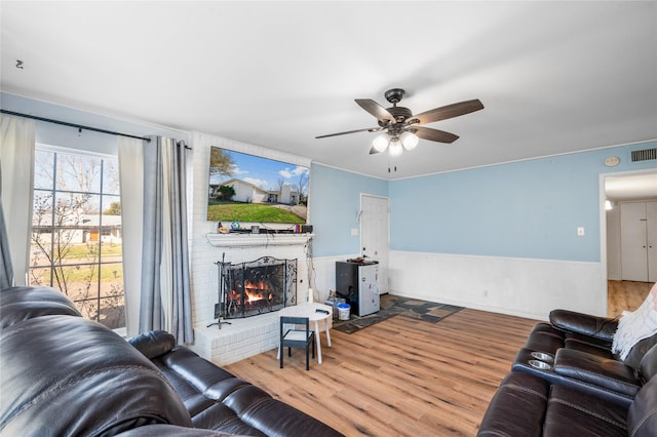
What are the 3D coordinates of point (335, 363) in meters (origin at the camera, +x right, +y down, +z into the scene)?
(0.07, 1.51, 2.94)

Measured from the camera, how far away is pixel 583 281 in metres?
3.98

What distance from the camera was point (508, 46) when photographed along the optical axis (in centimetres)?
176

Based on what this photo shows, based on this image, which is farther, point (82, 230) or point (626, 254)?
point (626, 254)

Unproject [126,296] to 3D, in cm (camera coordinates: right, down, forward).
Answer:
(-197, 77, 276)

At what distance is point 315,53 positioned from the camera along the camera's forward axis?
6.01 ft

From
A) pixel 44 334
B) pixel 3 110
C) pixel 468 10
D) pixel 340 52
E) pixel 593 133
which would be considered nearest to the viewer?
pixel 44 334

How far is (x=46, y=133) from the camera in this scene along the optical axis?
2477 mm

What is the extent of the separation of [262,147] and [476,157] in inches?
128

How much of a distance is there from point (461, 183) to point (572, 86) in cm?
305

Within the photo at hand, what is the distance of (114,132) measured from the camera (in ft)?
9.09

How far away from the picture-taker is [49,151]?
254cm

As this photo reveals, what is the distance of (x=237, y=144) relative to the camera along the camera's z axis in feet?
12.1

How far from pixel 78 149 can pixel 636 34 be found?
14.0ft

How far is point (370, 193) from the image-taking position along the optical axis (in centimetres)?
578

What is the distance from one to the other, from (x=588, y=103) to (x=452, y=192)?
2860 mm

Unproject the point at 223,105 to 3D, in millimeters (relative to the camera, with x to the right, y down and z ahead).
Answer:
(-967, -1043, 2598)

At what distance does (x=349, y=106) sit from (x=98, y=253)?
2830 millimetres

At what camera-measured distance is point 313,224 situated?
15.5ft

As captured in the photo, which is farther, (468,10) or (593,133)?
(593,133)

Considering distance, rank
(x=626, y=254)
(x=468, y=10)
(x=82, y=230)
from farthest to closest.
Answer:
1. (x=626, y=254)
2. (x=82, y=230)
3. (x=468, y=10)

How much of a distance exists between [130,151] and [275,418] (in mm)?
2831

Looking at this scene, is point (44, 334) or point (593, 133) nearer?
point (44, 334)
